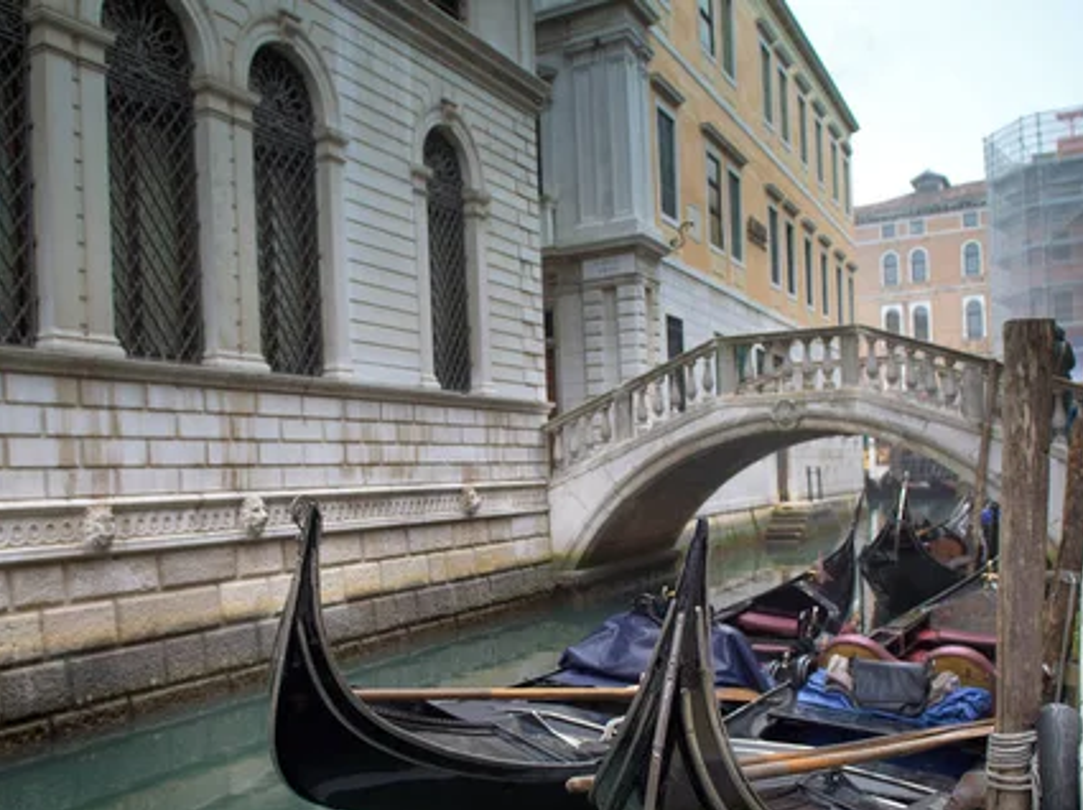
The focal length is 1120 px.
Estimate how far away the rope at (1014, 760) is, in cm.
207.8
